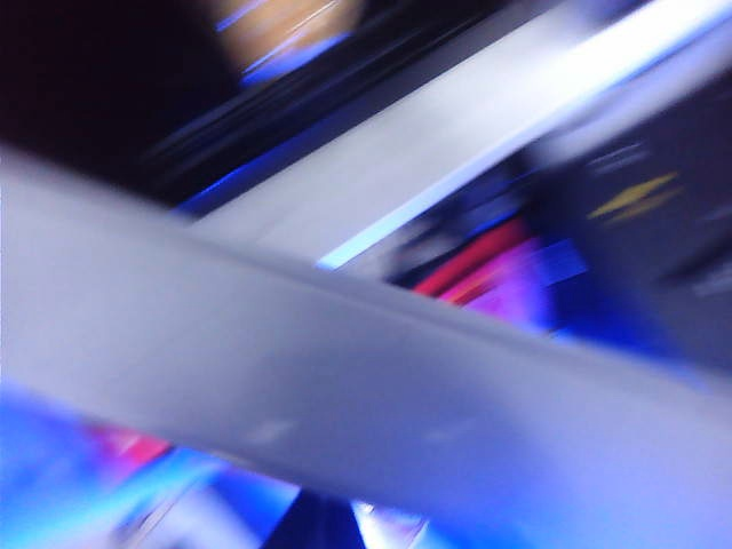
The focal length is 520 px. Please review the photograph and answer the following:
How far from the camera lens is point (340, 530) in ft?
0.266
